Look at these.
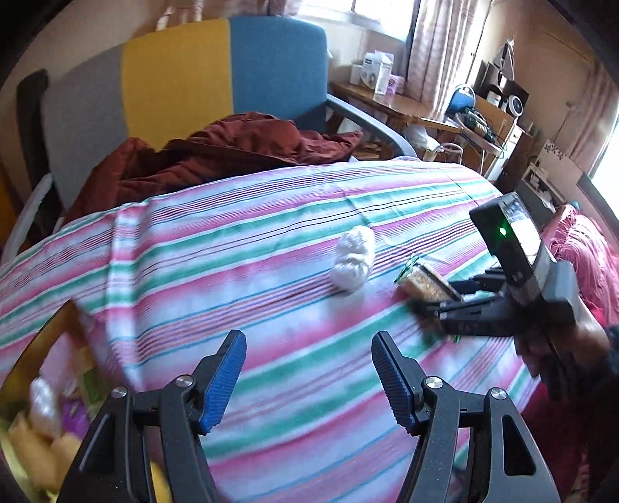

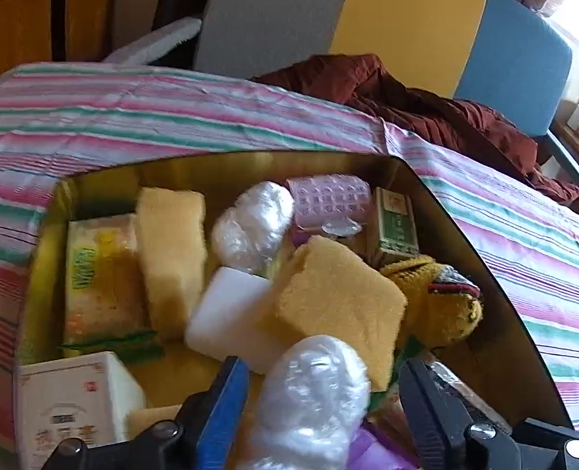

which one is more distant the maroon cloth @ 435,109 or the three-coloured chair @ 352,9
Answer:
three-coloured chair
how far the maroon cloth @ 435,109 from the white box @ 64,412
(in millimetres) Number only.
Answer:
647
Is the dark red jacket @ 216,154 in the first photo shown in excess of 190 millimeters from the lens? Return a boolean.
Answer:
True
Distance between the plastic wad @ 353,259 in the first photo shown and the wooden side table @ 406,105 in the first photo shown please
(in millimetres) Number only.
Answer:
1072
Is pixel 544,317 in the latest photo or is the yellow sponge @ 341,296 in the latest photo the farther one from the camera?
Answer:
pixel 544,317 in the latest photo
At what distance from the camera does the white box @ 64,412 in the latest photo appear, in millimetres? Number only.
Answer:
100
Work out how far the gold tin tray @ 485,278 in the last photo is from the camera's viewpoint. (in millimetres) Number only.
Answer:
201
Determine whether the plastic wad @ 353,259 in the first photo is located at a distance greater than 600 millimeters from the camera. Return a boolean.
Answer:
False
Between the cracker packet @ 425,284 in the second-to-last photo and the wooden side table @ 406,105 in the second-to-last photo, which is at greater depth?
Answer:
wooden side table
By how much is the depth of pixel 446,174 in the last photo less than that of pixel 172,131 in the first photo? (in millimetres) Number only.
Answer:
211
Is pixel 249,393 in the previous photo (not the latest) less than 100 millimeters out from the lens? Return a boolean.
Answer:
False
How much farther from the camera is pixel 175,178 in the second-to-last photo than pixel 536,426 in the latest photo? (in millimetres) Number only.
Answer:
248
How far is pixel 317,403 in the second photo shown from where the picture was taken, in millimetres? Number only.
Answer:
107
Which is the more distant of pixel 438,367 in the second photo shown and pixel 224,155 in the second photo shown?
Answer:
pixel 224,155 in the second photo shown
